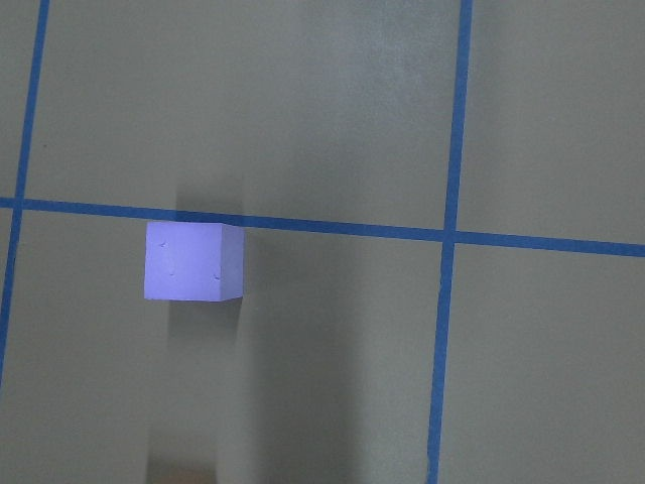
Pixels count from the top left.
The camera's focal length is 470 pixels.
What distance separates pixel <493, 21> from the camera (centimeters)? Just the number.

40.1

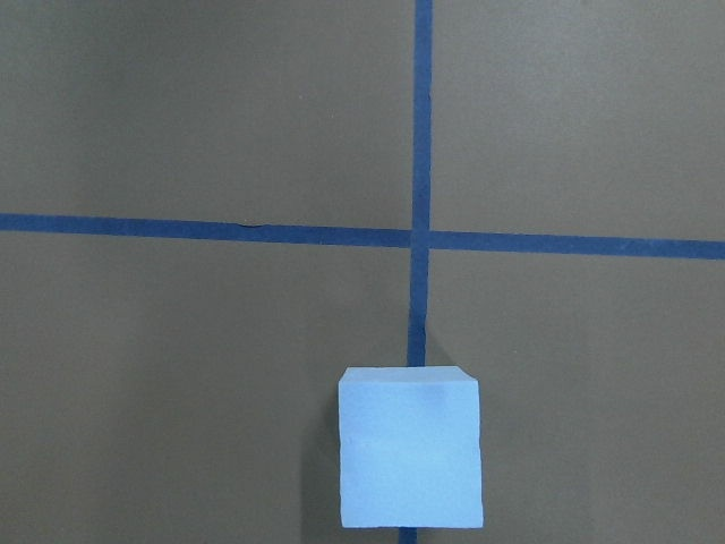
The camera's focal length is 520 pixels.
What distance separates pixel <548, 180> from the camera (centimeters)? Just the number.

28.8

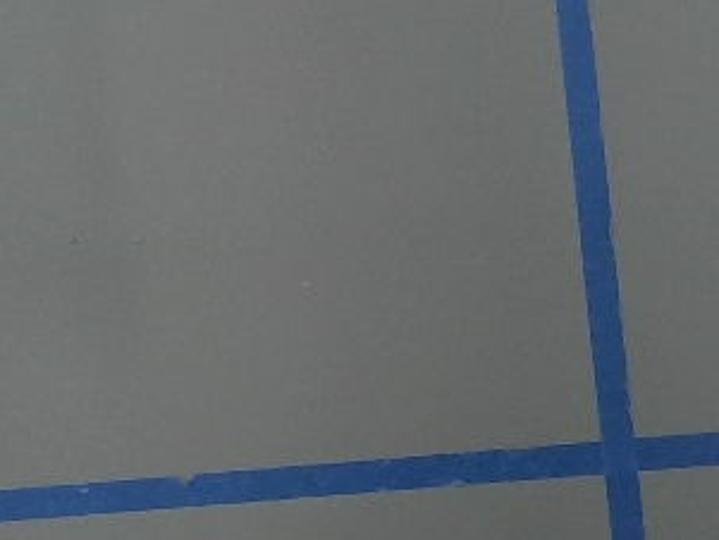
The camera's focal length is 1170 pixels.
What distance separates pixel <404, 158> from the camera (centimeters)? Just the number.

36.0

